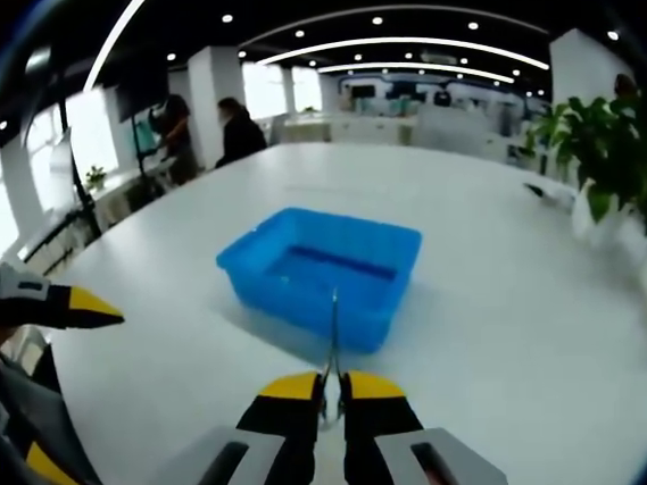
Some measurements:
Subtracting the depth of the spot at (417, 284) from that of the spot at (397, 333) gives -49 millimeters.
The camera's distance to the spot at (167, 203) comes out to 573 millimeters.
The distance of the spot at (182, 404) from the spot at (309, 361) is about 117 millimeters.
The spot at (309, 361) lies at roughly 175 millimeters from the camera.
